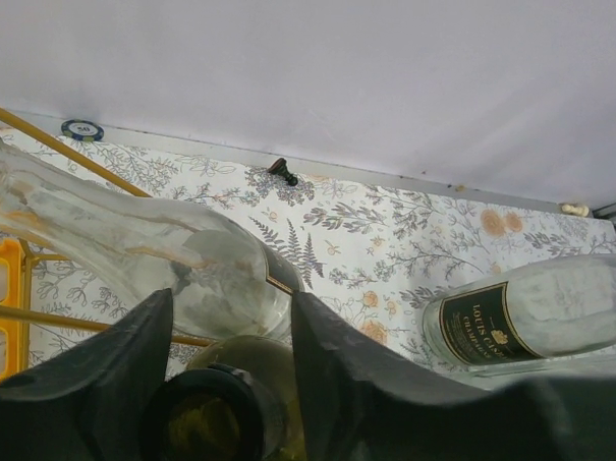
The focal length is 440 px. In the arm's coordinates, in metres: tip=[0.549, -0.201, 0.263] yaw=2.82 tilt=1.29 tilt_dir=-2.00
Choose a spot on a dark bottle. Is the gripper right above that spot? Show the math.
Dark bottle: pixel (227, 395)
Going straight down, the gripper lands at: (136, 377)
Gap right in the picture ≈ -0.015 m, ignoring height (the point only appears right of the landing spot because of the viewpoint)
Gap up in the picture ≈ -0.034 m
Picture right, in the arm's axes = (cos(yaw), sin(yaw)) = (cos(2.82), sin(2.82)) = (-0.949, 0.316)
Picture up, in the arm's axes = (-sin(yaw), cos(yaw)) = (-0.316, -0.949)
Move = gap right * picture right + gap up * picture up = -0.015 * (-0.949, 0.316) + (-0.034) * (-0.316, -0.949) = (0.025, 0.028) m
Goal = tip + move = (0.549, -0.201) + (0.025, 0.028) = (0.574, -0.173) m
Length of the move = sqrt(0.025^2 + 0.028^2) = 0.038 m
Lined up (within 0.02 m)? 0.038 >= 0.02, so no
